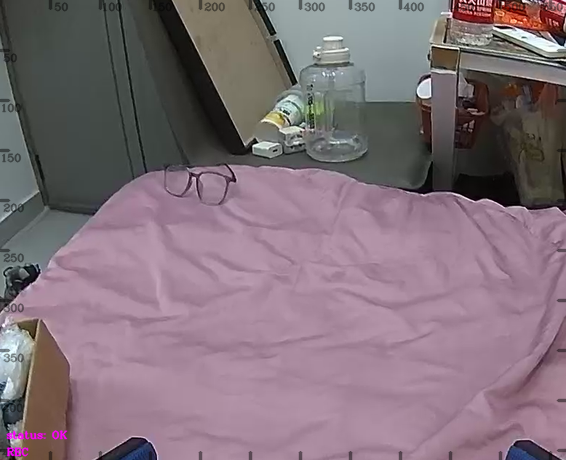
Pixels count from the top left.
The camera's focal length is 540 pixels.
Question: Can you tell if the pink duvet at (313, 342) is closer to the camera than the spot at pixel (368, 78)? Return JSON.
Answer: {"estimate": true}

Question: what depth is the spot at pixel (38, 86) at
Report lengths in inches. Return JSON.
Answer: {"estimate_in": 65.0}

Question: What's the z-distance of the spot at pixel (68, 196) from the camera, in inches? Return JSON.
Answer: {"estimate_in": 73.7}

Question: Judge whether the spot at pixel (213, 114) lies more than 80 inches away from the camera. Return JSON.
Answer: {"estimate": false}

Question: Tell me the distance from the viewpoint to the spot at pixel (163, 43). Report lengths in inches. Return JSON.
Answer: {"estimate_in": 38.9}

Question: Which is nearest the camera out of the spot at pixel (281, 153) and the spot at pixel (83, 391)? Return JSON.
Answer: {"estimate": "spot at pixel (83, 391)"}

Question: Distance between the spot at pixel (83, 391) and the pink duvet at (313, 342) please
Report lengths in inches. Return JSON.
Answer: {"estimate_in": 10.2}

